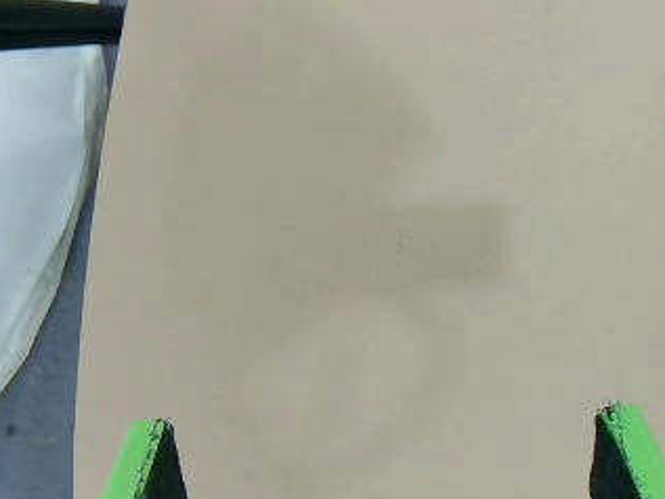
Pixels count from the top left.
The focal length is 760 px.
[request] The spot at pixel (7, 219) vs the spot at pixel (313, 3), which is nearer the lens?
[reply] The spot at pixel (313, 3)
[request] The spot at pixel (334, 449) vs the spot at pixel (202, 17), which is nearer the lens?
[reply] The spot at pixel (202, 17)
[request] Tell me if the spot at pixel (189, 237) is beyond 6.9 inches from the camera. (yes/no)
[reply] Yes
[request] The spot at pixel (361, 254): more than 20 inches from the lens or not? (yes/no)
[reply] No
[request] i need the depth for the spot at pixel (175, 284)
[reply] 10.6 inches
[request] Next, the distance between the spot at pixel (7, 219) and the spot at pixel (175, 284).
[reply] 36.1 inches
[request] In three-dimensional space, how far apart are the spot at pixel (202, 17) and the spot at pixel (313, 3)?
[reply] 1.5 inches
